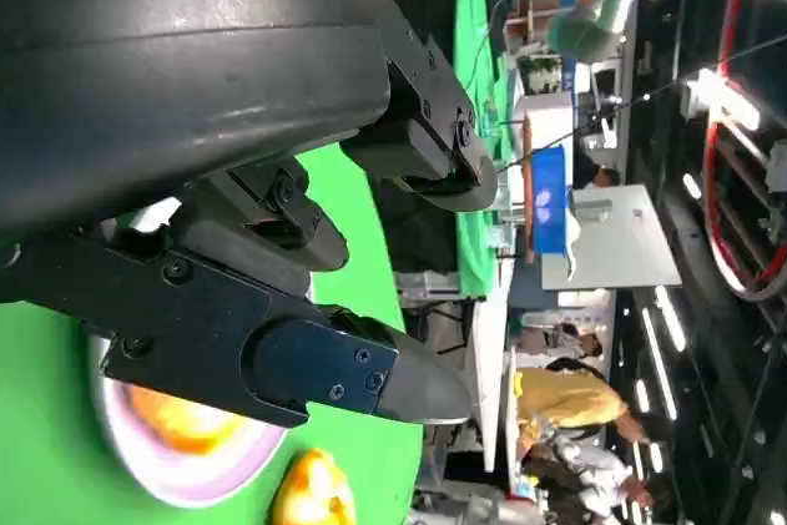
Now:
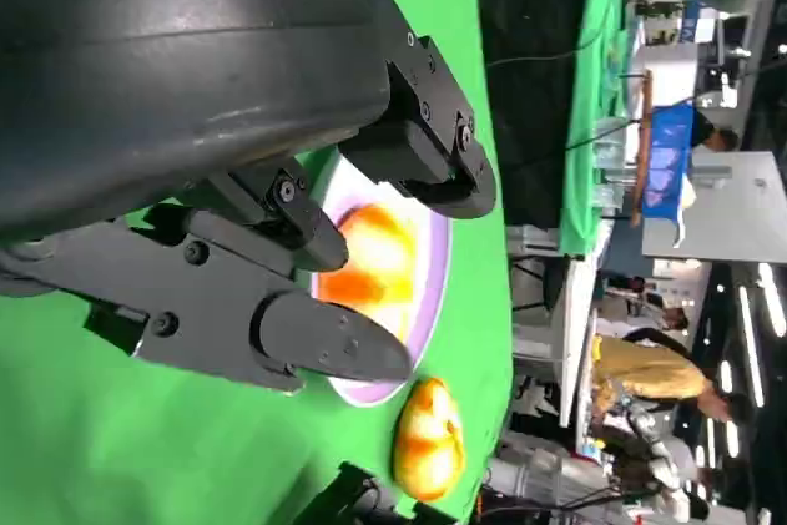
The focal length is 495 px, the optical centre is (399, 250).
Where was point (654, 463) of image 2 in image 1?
[583, 493]
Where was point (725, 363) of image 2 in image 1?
[640, 383]
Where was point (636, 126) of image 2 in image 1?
[518, 167]
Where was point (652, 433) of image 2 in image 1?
[578, 463]
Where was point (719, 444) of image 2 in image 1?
[645, 463]
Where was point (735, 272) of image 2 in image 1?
[636, 296]
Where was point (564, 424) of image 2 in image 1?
[490, 469]
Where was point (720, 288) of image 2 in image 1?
[626, 312]
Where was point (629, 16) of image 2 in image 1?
[504, 69]
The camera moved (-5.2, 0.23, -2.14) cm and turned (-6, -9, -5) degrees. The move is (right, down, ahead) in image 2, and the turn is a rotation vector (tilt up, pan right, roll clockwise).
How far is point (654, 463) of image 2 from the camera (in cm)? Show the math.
In image 1: (583, 493)
Lens distortion: small
Without the rotation = (583, 493) rotated by (6, 9, 5) degrees = (645, 464)
Shift in x = 645 − 654 = -9 px, too small to triangulate
Estimated depth ≈ 216.5 cm
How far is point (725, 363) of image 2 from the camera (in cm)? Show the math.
In image 1: (640, 383)
Lens distortion: small
Without the rotation = (640, 383) rotated by (6, 9, 5) degrees = (725, 364)
Shift in y = 364 − 363 = 1 px, too small to triangulate
Estimated depth ≈ 484.7 cm
